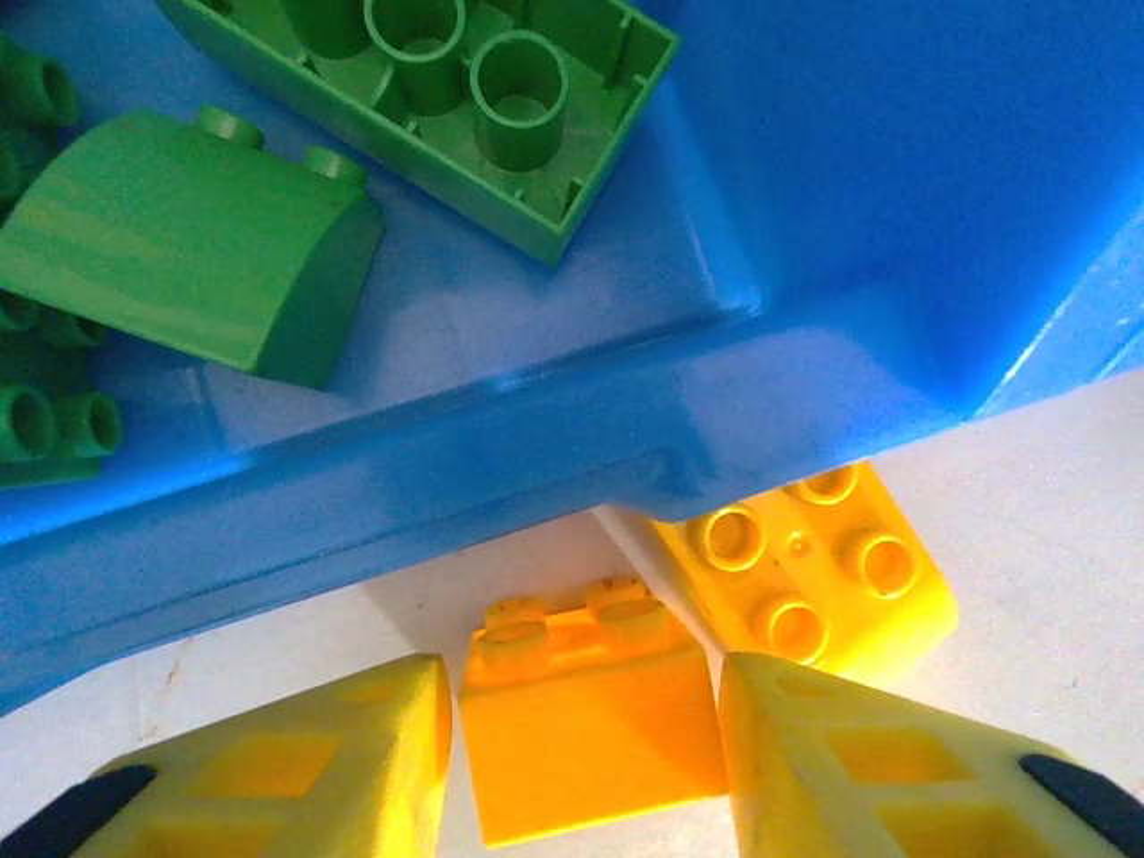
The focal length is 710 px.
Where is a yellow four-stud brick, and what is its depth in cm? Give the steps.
Pixel: (815, 574)
Edge pixels: (717, 633), (902, 513)
Apparent size = √((902 - 717)² + (633 - 513)²) = 221 px
Physical size ≈ 3.2 cm
Depth = focal length × physical size / apparent size = 710 × 3.2 / 221 = 10.3 cm
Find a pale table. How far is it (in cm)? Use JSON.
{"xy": [1055, 519], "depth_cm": 12.6}
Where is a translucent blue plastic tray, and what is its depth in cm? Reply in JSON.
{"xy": [537, 465], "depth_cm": 6.2}
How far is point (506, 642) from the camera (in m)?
0.092
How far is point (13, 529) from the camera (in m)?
0.107
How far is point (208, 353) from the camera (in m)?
0.080
